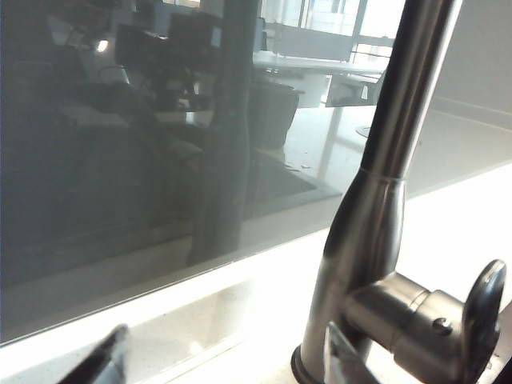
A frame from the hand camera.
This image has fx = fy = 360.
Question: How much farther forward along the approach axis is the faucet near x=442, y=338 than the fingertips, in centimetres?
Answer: 4.5

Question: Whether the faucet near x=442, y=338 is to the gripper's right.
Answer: yes

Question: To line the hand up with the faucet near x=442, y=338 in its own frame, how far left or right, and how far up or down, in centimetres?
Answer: 8.7 right; 5.3 down

